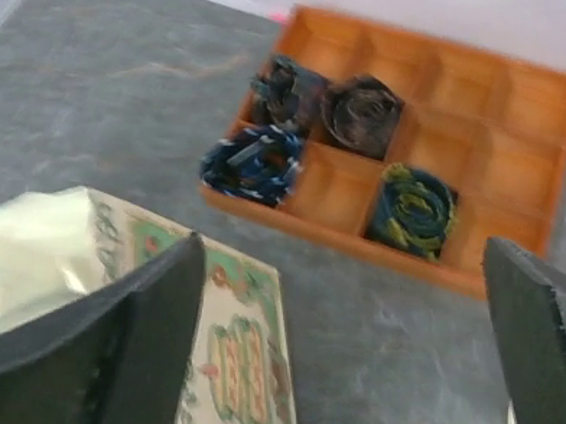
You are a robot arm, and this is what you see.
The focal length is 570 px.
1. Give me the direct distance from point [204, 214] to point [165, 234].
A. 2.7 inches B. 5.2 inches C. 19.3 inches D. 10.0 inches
D
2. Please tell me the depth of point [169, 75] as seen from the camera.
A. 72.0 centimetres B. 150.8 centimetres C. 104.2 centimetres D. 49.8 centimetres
A
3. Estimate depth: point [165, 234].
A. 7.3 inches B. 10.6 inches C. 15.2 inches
C
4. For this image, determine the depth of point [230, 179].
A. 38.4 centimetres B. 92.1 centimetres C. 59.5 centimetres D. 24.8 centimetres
C
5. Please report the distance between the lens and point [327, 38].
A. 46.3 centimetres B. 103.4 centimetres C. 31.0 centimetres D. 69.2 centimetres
D
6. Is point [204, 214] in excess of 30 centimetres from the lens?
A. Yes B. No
A
